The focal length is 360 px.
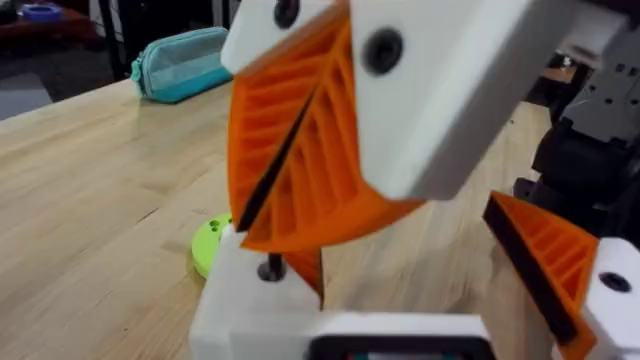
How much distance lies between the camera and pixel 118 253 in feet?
1.155

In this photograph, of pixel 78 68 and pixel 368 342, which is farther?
pixel 78 68

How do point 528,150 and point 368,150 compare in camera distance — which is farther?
point 528,150

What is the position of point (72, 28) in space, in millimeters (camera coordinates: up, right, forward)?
(1171, -1845, 2744)

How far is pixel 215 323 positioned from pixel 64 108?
0.603m

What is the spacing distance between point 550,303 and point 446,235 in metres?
0.298

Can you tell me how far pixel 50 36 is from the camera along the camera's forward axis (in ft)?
8.998

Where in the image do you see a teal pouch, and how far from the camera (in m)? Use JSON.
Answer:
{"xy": [185, 60], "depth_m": 0.621}

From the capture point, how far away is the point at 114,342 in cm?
28.2

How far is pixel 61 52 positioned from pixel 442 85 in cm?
334.5

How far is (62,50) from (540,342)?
11.047ft

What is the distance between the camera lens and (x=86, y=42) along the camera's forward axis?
286.3cm

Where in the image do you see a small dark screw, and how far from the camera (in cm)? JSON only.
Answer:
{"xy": [270, 269], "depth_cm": 16.1}

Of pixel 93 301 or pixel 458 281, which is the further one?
pixel 458 281

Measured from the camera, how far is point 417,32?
0.088 m

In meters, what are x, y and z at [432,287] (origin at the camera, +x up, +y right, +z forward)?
(-0.103, 0.115, 0.363)

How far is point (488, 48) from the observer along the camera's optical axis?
79mm

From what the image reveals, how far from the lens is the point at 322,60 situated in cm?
12.3

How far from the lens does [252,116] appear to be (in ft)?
0.481
